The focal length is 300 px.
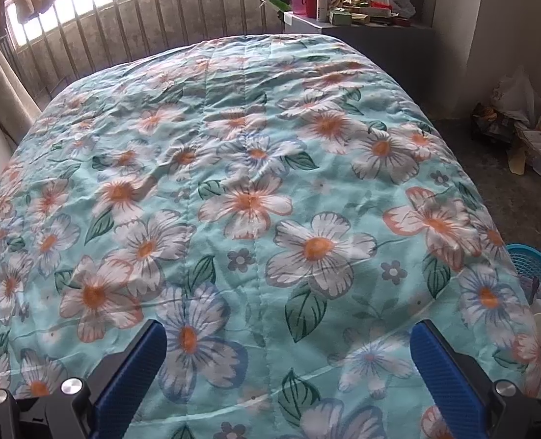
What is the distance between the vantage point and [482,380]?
6.1 centimetres

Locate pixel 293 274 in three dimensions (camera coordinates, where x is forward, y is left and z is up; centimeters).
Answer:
(18.9, -1.4, -3.5)

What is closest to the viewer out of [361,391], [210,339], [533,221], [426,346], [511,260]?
[426,346]

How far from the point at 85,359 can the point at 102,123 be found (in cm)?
30.5

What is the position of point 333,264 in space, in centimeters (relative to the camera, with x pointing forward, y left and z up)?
(18.9, -4.0, -2.8)

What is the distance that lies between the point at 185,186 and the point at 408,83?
1.263 m

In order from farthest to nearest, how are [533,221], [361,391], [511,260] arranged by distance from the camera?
[533,221], [511,260], [361,391]

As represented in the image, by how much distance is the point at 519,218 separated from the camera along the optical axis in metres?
0.797

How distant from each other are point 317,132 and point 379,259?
14.4cm

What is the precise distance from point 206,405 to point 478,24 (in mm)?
1457

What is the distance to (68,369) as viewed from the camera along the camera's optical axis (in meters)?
0.152

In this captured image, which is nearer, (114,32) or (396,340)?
(396,340)

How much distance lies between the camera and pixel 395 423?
13.1 cm

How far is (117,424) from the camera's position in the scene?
0.207 ft

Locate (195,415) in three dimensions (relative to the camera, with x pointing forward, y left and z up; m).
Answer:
(0.141, 0.044, -0.110)

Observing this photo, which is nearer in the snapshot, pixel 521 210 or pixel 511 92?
pixel 521 210

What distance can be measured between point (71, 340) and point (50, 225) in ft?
0.428

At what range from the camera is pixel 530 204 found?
0.834 m

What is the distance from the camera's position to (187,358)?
16.2cm

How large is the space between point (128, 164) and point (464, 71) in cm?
135.9

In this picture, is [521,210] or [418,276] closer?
[418,276]

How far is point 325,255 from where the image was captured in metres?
0.194

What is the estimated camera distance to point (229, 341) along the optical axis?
0.167 m
